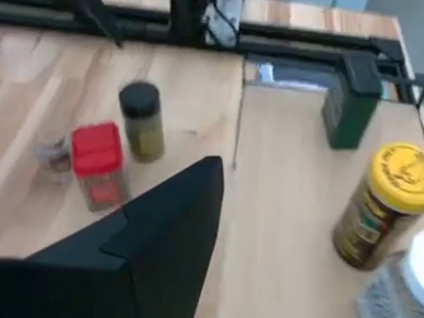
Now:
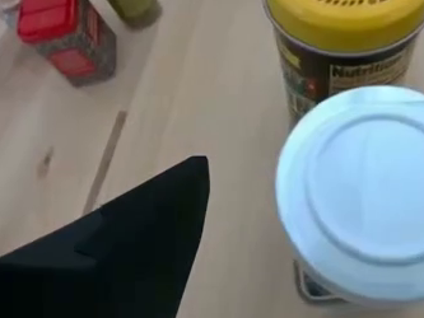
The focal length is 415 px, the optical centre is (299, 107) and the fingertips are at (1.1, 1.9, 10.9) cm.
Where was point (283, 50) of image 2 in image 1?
[374, 209]
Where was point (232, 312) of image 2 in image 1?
out of view
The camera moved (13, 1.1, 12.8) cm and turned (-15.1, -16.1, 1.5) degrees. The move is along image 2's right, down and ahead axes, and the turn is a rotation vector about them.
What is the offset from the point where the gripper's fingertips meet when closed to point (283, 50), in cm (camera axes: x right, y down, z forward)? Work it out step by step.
Match in image 1: (374, 209)
Lens distortion: small
Corrected for the turn = (374, 209) rotated by (15.1, 16.1, -1.5) degrees = (502, 98)
Shift in x = 502 − 283 = 219 px
Pixels from centre = 502 − 299 = 203 px
Depth = (focal length × move right − pixels from centre × move ahead) / shift = (415 × 13 − 203 × 12.8) / 219 = (5395 − 2598.4) / 219 = 2796.6 / 219 = 12.8 cm
Right of the camera = (x − centre x) × depth / focal length = (283 − 299) × 12.8 / 415 = -0.5 cm
Down from the camera = (y − centre y) × depth / focal length = (50 − 107) × 12.8 / 415 = -1.8 cm
From the fingertips = (right, down, depth) − fingertips = (-0.5, -1.8, 12.8) − (1.1, 1.9, 10.9) = (-1.6, -3.7, 1.9) cm
Between the fingers? no
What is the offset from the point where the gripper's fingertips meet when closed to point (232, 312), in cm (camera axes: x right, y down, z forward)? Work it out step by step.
Match in image 1: out of view, so can't triangulate
Estimated depth ≈ 16.9 cm
Right of the camera = (x − centre x) × depth / focal length = (232 − 299) × 16.9 / 415 = -2.7 cm
Down from the camera = (y − centre y) × depth / focal length = (312 − 107) × 16.9 / 415 = 8.3 cm
From the fingertips = (right, down, depth) − fingertips = (-2.7, 8.3, 16.9) − (1.1, 1.9, 10.9) = (-3.8, 6.4, 6.0) cm
Between the fingers? no
